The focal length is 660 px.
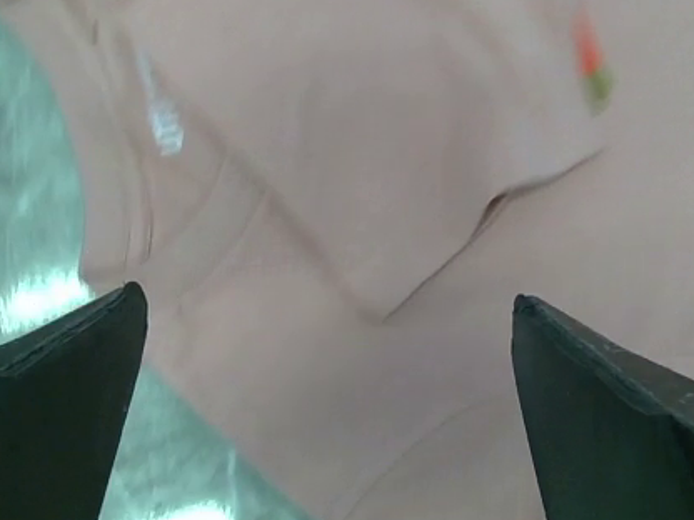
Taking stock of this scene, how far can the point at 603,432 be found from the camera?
0.307ft

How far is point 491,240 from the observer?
306 mm

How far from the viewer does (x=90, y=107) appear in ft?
0.952

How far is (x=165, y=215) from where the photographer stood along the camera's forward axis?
11.46 inches

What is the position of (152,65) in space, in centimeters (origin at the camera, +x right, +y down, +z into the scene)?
(-8.8, -8.8, 29.2)

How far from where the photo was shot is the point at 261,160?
293mm

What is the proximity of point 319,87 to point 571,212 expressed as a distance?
133 millimetres

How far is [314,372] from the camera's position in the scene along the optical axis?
295mm

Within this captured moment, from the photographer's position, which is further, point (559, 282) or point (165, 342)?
point (559, 282)

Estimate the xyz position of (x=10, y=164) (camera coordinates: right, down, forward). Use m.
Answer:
(-0.150, -0.043, 0.289)

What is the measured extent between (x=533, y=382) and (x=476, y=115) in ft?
0.650

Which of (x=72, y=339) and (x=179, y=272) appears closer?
(x=72, y=339)

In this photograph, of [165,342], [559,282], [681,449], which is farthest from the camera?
[559,282]

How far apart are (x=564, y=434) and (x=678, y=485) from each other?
0.039 meters

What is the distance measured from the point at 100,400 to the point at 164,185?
181 millimetres

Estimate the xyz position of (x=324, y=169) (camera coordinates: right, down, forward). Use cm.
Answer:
(-1.0, -4.1, 29.5)

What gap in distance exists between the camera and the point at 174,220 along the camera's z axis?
0.956 ft

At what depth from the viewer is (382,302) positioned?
29.8cm

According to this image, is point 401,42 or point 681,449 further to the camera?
point 401,42

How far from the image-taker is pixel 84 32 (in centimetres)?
29.3

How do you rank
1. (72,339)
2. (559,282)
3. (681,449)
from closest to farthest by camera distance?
(681,449), (72,339), (559,282)

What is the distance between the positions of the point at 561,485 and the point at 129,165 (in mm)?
237

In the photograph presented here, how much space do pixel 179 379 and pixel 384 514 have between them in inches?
4.28
